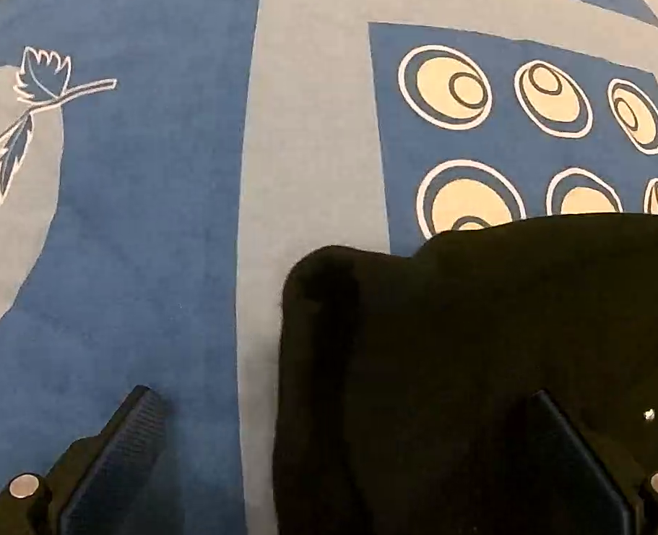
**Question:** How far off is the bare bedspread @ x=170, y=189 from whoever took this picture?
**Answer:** 11.8cm

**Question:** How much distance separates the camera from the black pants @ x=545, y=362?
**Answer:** 10.5cm

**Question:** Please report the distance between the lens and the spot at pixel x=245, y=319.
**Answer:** 10.9cm

